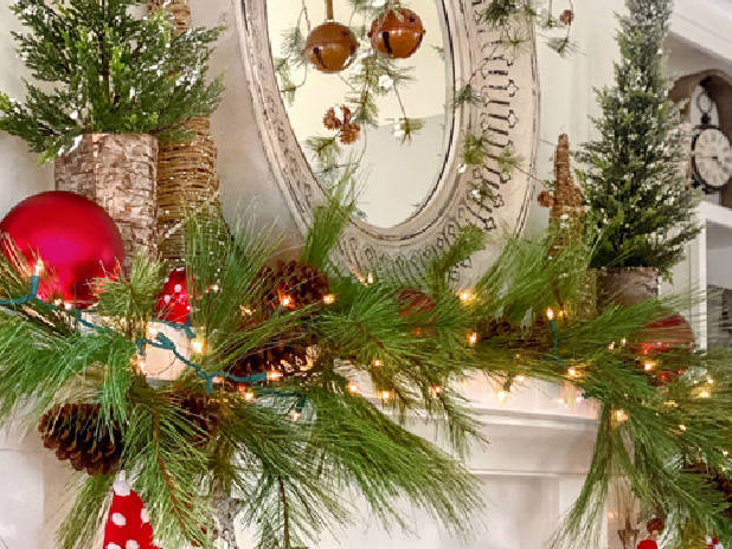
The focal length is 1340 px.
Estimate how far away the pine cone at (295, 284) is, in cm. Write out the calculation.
Endpoints: (259, 293), (330, 293)
True span ≈ 7.1 cm
Apparent span = 330 - 259 = 71 px
Distance = focal length × true span / apparent span = 1340 × 7.1 / 71 = 134.0 cm
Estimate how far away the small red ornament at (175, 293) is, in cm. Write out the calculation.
Endpoints: (174, 269), (174, 324)
True span ≈ 5.3 cm
Apparent span = 324 - 269 = 55 px
Distance = focal length × true span / apparent span = 1340 × 5.3 / 55 = 129.1 cm
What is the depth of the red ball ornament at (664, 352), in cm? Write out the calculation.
Endpoints: (669, 316), (669, 382)
True span ≈ 8.7 cm
Apparent span = 382 - 316 = 66 px
Distance = focal length × true span / apparent span = 1340 × 8.7 / 66 = 176.6 cm
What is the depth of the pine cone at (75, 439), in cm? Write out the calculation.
Endpoints: (39, 432), (121, 432)
True span ≈ 7.1 cm
Apparent span = 121 - 39 = 82 px
Distance = focal length × true span / apparent span = 1340 × 7.1 / 82 = 116.0 cm
